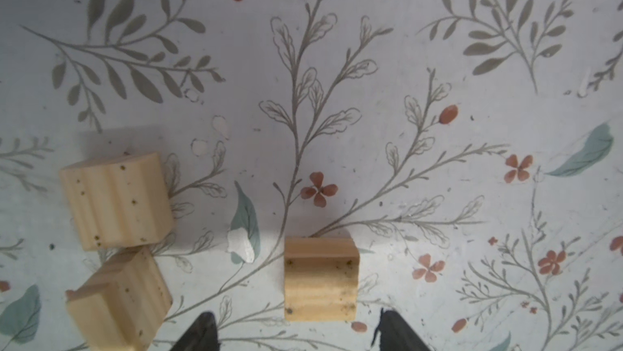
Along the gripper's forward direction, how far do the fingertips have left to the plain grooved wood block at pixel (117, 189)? That'd be 2.3 cm.
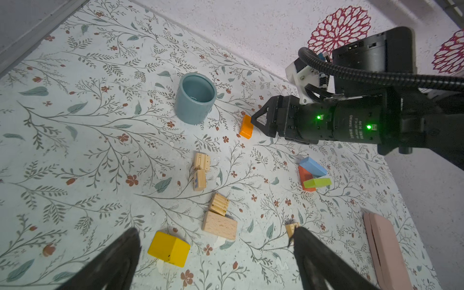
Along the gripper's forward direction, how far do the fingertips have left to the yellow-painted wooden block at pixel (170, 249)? That'd be 8.0 cm.
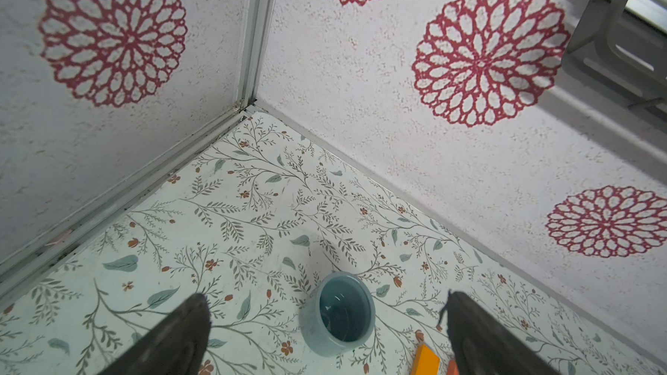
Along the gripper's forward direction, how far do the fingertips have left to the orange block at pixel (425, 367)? That'd be 12.5 cm.
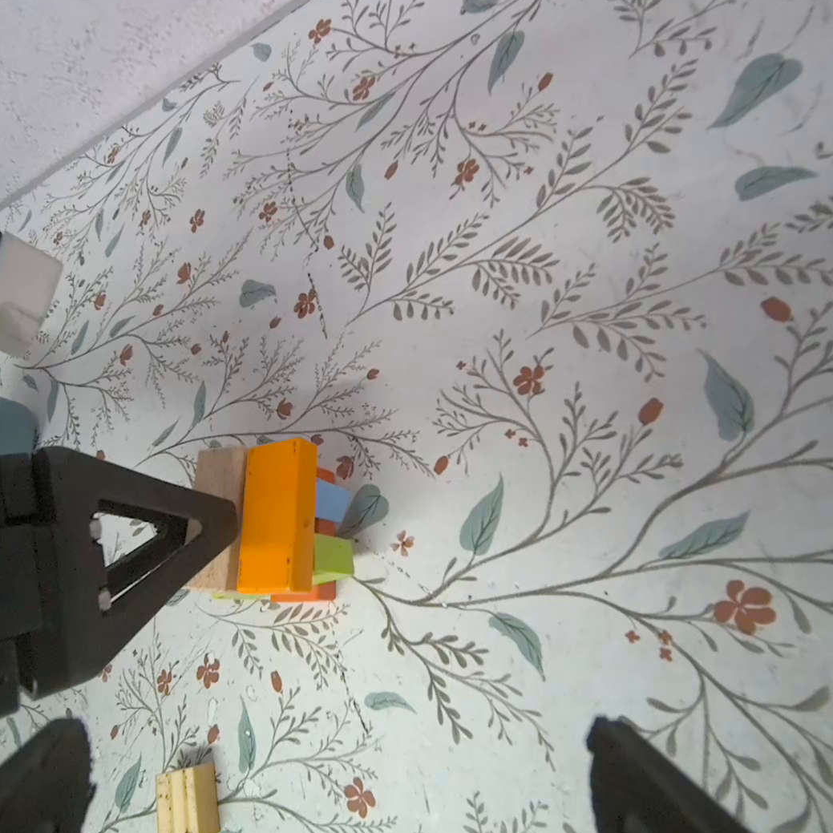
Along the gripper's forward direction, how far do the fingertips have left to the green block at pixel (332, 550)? That'd be 12.5 cm.
